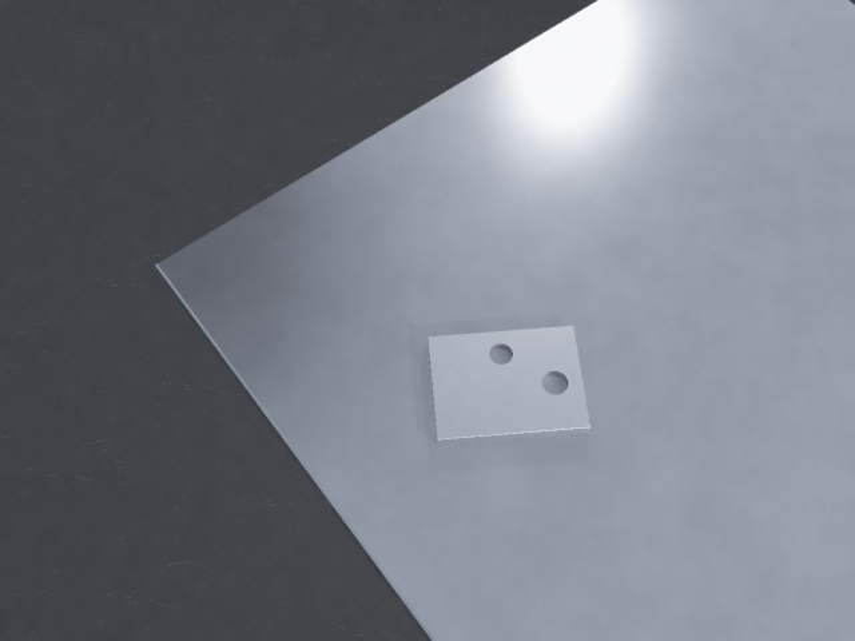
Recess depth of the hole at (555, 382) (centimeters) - 0.9 centimetres
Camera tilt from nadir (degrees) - 28°
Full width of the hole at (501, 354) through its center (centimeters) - 1.8 centimetres
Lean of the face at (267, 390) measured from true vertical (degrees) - 90°
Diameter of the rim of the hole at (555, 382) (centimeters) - 2.0 centimetres
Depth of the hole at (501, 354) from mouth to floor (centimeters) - 0.9 centimetres
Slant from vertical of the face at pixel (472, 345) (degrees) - 90°
